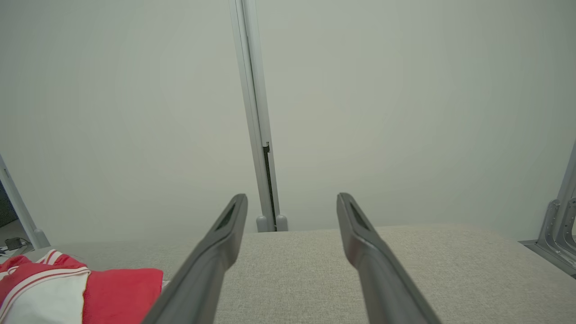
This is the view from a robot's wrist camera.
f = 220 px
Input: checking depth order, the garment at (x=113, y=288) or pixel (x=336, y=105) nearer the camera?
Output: In this photo, of the garment at (x=113, y=288) and pixel (x=336, y=105), the one closer to the camera is the garment at (x=113, y=288).
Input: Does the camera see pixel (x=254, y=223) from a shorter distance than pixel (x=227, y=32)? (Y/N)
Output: N.
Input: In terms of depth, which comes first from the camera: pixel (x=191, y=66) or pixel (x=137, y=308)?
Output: Comparing pixel (x=191, y=66) with pixel (x=137, y=308), the nearer to the camera is pixel (x=137, y=308).
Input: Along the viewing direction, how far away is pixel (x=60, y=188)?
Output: The estimated depth of pixel (x=60, y=188) from the camera is 813 mm.
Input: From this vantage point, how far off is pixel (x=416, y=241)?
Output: The camera is separated from pixel (x=416, y=241) by 382 mm.
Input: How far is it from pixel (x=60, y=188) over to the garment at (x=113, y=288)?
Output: Pixel (x=60, y=188) and the garment at (x=113, y=288) sit about 837 mm from each other.
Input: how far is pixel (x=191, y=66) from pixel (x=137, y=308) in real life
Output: Straight-line distance, pixel (x=137, y=308) to pixel (x=191, y=66): 636 mm.
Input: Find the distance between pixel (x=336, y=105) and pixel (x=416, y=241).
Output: From pixel (x=336, y=105) to pixel (x=416, y=241) it is 439 mm.
